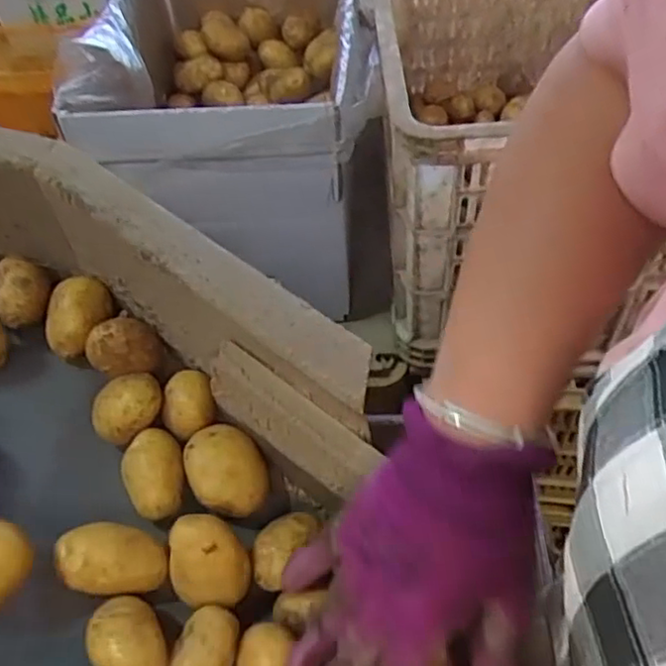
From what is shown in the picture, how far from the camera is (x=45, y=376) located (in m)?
0.452

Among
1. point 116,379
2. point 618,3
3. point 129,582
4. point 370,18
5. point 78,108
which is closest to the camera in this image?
point 618,3

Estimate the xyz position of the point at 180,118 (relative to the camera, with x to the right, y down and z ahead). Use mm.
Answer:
(-134, -189, 581)

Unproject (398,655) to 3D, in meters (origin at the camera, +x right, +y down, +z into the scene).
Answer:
(0.031, 0.150, 0.306)

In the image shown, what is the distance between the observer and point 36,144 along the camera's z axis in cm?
44.7

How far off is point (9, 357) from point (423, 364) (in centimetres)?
43.1

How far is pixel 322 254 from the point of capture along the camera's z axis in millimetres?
743

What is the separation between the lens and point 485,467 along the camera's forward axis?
0.281 metres

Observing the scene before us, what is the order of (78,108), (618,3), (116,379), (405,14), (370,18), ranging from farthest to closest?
(405,14) → (370,18) → (78,108) → (116,379) → (618,3)

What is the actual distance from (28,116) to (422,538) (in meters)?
1.259

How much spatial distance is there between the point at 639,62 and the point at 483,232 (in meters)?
0.097

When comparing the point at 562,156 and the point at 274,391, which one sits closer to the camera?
the point at 562,156

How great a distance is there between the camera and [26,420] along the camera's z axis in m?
0.429

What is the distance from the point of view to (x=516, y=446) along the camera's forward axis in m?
0.280

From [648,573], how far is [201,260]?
301 mm

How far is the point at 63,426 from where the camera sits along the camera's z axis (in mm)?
436

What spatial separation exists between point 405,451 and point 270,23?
0.759m

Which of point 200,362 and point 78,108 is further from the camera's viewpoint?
point 78,108

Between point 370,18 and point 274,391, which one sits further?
point 370,18

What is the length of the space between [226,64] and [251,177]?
322mm

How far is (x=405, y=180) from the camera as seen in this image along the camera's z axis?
1.918ft

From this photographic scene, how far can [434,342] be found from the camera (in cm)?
71.2

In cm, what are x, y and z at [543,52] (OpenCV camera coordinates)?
(32.2, -42.9, 100.6)
